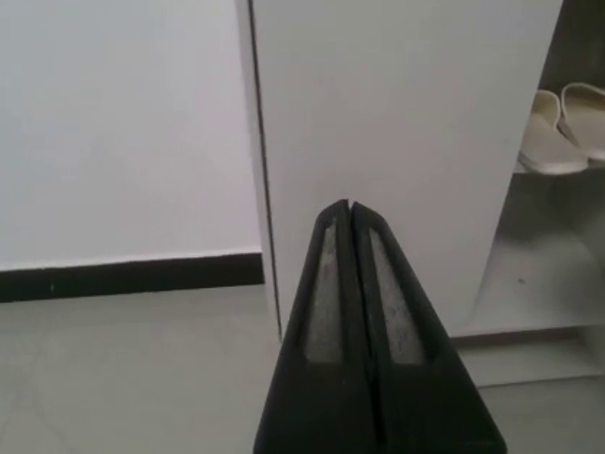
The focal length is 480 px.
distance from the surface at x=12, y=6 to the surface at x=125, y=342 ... 0.49 meters.
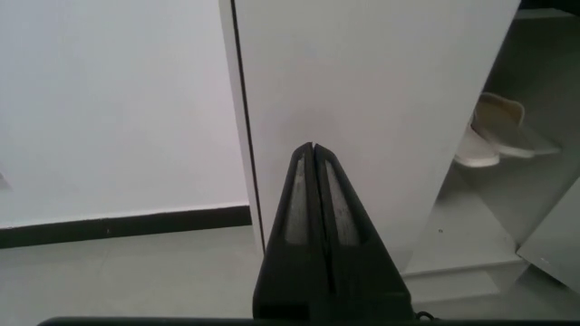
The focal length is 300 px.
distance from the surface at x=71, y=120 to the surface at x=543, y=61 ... 0.82 meters.
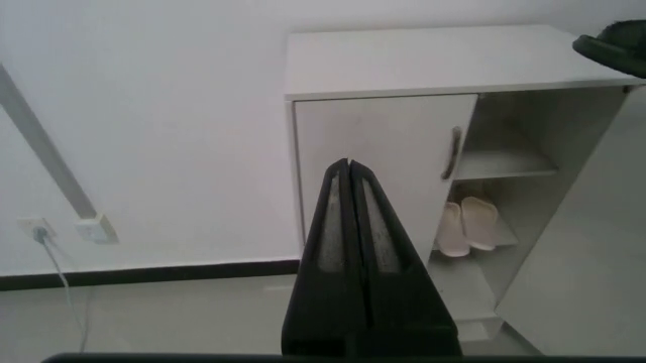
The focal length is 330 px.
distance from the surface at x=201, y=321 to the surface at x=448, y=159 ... 0.83 meters.
